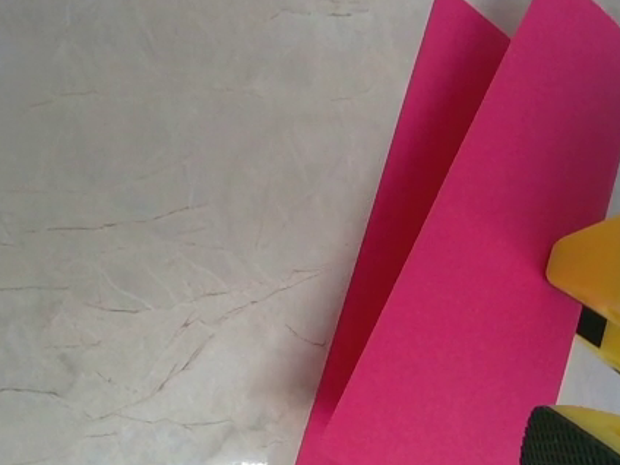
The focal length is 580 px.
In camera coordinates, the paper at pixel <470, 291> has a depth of 20 centimeters.
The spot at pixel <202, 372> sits 16 centimeters from the camera.
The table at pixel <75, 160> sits 14 centimeters from the camera.
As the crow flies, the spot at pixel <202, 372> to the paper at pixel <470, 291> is 9 centimeters.
